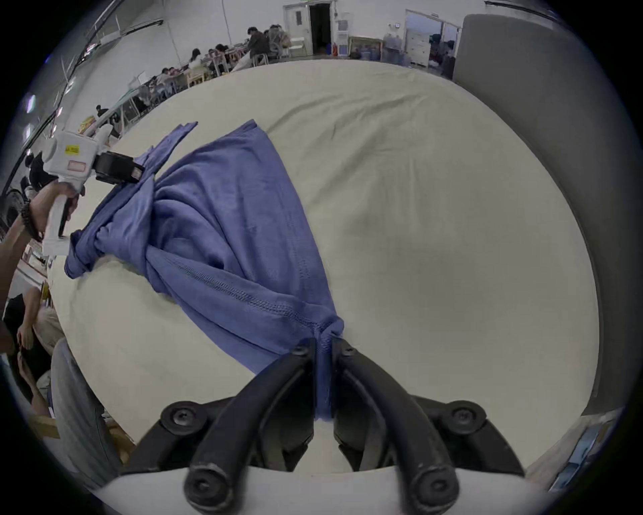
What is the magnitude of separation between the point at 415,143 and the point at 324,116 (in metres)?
0.148

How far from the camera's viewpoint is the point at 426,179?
176mm

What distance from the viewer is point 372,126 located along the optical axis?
22.8 centimetres

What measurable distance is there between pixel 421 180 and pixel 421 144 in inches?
3.30

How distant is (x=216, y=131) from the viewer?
26.0 centimetres

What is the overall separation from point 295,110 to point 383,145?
182 mm

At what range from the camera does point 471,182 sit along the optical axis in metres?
0.175

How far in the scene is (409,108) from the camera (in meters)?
0.273

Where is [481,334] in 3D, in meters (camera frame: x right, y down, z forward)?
(0.153, 0.074, 0.129)

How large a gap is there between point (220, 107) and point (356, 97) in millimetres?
333

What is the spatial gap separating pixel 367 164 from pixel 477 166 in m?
0.175

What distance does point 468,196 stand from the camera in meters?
0.167

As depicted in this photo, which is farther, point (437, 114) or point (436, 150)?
point (437, 114)

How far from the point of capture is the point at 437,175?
0.180m

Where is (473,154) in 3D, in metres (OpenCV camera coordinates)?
(0.236, -0.161, 0.205)

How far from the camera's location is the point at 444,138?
0.722ft

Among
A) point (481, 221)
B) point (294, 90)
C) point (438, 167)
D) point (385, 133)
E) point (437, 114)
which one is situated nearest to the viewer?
point (481, 221)

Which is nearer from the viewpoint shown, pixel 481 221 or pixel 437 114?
pixel 481 221

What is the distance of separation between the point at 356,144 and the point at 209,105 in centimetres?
49.7

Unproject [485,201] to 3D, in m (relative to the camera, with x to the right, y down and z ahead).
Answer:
(0.192, -0.066, 0.162)

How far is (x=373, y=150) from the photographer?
0.200 meters

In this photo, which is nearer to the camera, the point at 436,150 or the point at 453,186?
the point at 453,186

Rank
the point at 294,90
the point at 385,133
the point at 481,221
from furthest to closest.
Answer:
the point at 294,90
the point at 385,133
the point at 481,221
